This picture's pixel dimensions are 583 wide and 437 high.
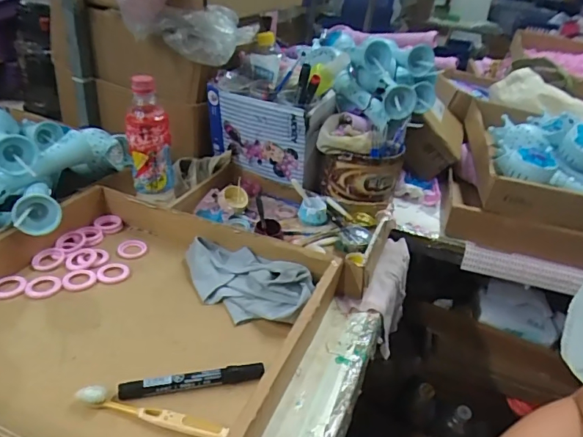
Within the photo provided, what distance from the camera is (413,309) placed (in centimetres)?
94.1

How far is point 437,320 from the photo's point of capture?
908 millimetres

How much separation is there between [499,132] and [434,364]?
0.46 meters

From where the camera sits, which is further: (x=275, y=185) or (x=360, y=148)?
(x=275, y=185)

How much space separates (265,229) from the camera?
0.63 m

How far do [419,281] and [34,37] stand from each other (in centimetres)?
91.0

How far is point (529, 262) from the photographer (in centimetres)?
69.0

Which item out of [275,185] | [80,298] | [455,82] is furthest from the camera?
[455,82]

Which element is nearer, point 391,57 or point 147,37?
point 147,37

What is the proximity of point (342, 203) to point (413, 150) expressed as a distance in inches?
9.16

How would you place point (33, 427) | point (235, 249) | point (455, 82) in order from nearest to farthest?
point (33, 427) < point (235, 249) < point (455, 82)

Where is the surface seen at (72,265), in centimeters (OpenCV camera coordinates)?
(-27.3, 5.8, 56.5)

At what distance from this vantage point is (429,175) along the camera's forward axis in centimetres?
88.1

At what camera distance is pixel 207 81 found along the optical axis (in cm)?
71.8

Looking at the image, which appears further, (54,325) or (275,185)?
(275,185)

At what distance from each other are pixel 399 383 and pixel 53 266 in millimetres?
728

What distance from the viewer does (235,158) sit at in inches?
30.42

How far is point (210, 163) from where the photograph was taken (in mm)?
781

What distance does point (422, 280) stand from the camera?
0.94m

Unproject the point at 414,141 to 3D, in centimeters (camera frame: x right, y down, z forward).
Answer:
(23.3, -14.6, 85.6)

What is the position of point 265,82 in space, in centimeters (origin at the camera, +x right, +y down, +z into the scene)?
(-4.1, -21.8, 72.6)

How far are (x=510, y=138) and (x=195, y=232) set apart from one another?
57.9 centimetres

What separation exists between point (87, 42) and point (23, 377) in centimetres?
54.5
